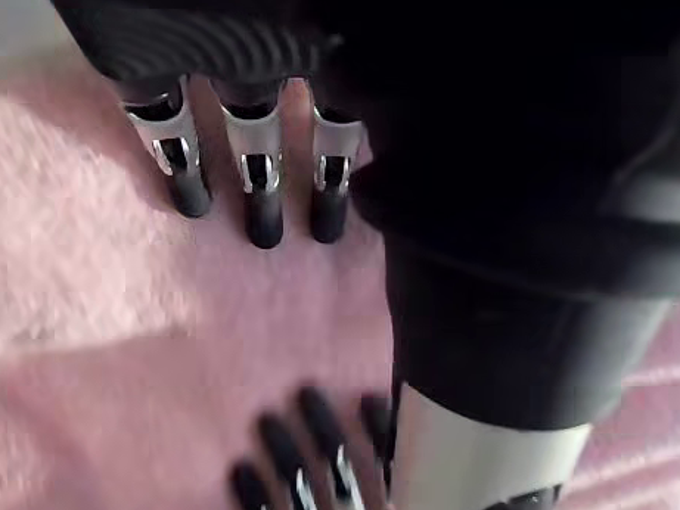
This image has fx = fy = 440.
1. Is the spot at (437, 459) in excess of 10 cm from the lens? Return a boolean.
false
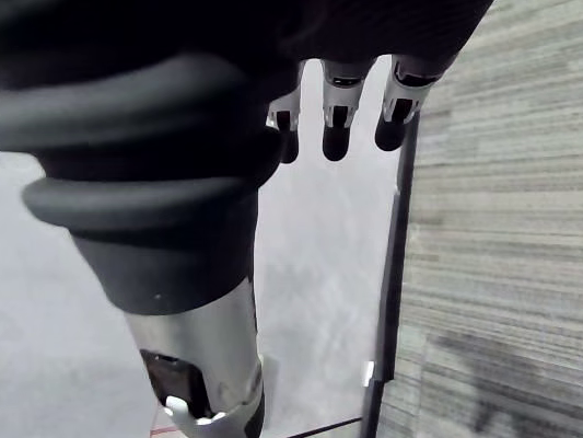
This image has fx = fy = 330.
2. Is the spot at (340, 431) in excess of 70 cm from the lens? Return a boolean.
false
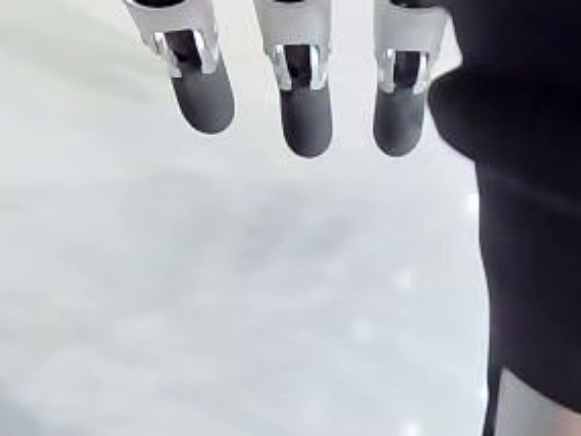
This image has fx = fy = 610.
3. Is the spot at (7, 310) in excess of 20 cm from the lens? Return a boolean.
false
